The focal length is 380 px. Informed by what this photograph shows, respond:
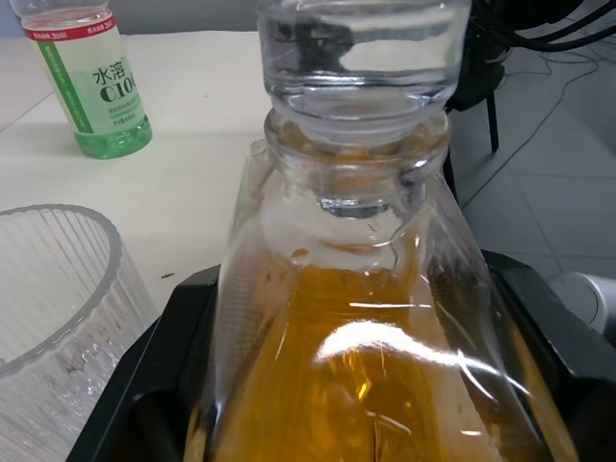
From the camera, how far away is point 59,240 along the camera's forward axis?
13.4 cm

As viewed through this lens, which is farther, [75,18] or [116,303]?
[75,18]

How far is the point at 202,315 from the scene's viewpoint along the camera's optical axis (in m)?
0.07

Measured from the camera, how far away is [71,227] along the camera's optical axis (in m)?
0.13

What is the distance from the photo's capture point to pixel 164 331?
66mm

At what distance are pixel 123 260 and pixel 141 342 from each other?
5.0 centimetres

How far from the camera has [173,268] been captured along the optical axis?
22.7cm

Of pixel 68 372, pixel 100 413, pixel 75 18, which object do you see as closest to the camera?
pixel 100 413

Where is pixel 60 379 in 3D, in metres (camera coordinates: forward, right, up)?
(0.093, -0.059, -0.037)

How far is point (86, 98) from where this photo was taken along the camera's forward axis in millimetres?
295

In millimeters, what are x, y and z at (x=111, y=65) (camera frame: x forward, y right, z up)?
(292, -147, 126)

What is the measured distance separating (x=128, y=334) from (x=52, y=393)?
22 mm

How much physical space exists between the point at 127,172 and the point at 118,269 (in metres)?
0.24

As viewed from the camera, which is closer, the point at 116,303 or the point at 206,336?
the point at 206,336

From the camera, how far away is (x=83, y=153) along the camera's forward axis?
335mm

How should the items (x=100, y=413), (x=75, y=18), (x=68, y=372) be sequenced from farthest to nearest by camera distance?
(x=75, y=18)
(x=68, y=372)
(x=100, y=413)

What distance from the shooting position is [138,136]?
13.07 inches

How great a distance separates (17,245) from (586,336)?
0.529 ft

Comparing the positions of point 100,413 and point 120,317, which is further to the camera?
point 120,317

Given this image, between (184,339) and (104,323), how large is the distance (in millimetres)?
45

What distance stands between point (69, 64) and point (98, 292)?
0.26m

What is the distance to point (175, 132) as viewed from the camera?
14.17 inches

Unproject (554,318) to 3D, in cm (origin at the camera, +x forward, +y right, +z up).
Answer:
(6.5, 4.4, -1.6)
